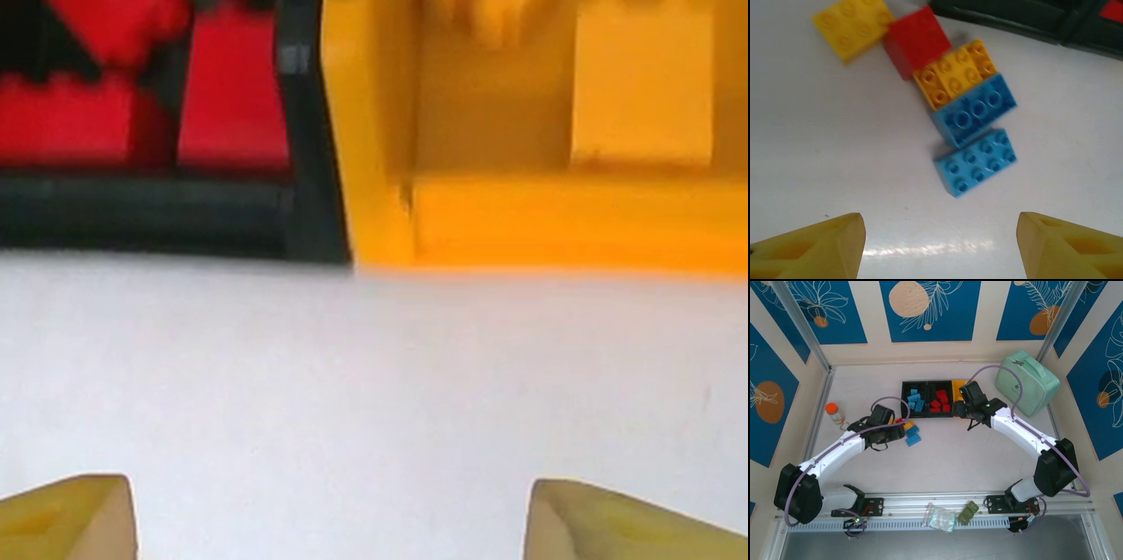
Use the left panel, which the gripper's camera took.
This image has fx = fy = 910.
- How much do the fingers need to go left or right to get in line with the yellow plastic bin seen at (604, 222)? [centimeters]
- 6.2 centimeters to the right.
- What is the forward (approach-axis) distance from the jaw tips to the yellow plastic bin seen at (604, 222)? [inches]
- 4.5 inches.
